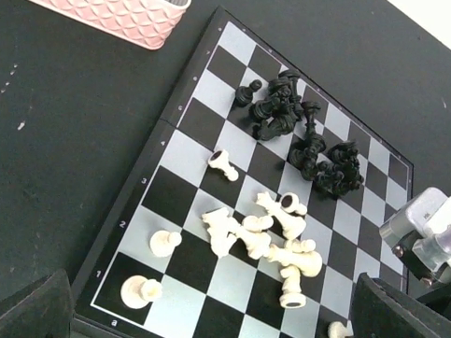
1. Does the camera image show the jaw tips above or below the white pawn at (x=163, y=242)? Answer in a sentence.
The jaw tips appear below the white pawn at (x=163, y=242) in the camera image.
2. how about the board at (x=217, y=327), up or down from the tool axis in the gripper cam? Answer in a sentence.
In the wrist camera frame, the gripper points at the board by going down.
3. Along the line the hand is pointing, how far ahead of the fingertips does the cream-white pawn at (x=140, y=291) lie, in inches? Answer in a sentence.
The approach depth from the fingertips to the cream-white pawn at (x=140, y=291) is about 2.8 inches.
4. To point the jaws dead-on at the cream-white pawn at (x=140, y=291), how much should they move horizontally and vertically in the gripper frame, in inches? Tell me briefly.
Shift 1.5 inches left and 2.6 inches down.
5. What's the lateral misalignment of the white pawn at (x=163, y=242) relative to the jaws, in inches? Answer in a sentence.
With respect to the gripper tips, the lateral displacement of the white pawn at (x=163, y=242) is 1.2 inches left.
